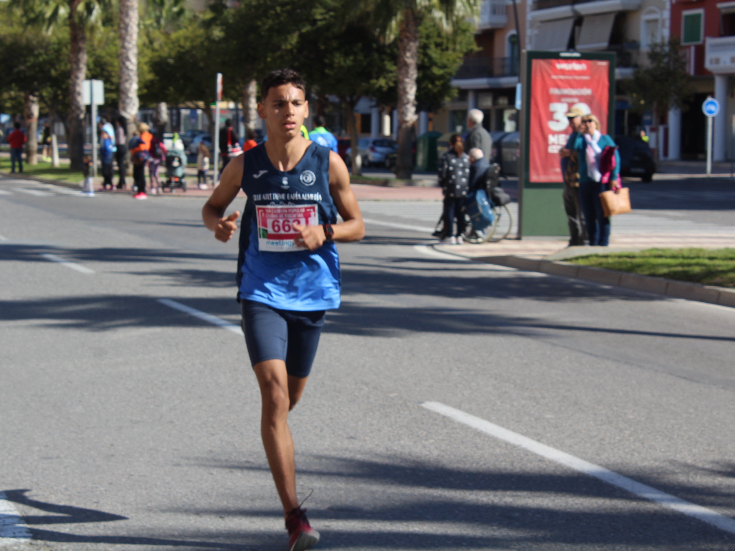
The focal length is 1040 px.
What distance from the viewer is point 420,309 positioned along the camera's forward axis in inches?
379

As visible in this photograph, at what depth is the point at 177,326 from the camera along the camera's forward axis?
27.9ft

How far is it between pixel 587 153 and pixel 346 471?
9.37 m

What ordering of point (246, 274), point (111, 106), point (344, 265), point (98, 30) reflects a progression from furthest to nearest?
point (111, 106), point (98, 30), point (344, 265), point (246, 274)

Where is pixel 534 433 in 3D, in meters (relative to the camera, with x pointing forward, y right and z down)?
(5.49, 0.88, 0.83)

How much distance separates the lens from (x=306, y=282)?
3993 millimetres

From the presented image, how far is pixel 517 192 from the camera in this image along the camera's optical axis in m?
26.2

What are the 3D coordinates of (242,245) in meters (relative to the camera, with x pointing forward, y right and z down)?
(4.04, -0.49, -0.12)

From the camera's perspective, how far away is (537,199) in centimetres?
1566

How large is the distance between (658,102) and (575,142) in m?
32.8

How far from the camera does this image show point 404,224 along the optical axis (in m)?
19.2

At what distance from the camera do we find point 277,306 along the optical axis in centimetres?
394

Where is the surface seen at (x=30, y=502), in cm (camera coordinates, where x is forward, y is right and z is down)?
(434, -142, 95)

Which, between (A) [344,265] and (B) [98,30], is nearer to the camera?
(A) [344,265]

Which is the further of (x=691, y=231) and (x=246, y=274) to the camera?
(x=691, y=231)

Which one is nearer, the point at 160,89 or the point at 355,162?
the point at 355,162

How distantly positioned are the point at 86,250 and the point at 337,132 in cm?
5689

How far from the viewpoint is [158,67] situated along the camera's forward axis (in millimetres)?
53659

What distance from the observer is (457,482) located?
4.64 meters

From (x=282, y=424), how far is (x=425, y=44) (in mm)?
34937

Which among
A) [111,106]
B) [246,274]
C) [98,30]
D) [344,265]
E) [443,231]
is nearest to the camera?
[246,274]

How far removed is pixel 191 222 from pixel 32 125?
27.6 metres

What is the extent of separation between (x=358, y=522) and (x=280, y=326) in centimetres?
87
